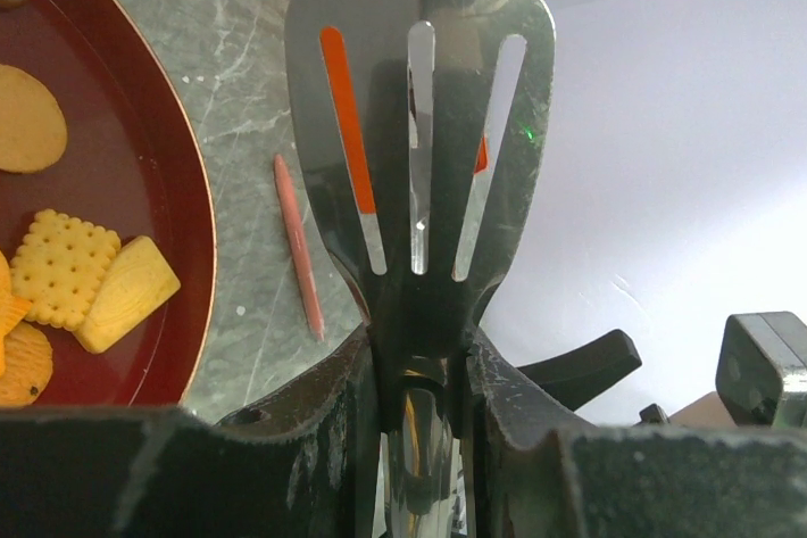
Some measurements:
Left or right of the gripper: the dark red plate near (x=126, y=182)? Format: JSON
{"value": "left"}

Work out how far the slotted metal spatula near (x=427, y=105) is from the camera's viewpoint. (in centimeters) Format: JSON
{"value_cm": 8.9}

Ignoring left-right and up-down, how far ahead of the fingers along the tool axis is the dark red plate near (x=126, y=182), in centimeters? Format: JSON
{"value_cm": 11.2}

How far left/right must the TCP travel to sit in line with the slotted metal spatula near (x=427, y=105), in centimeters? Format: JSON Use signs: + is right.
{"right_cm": 0.3}

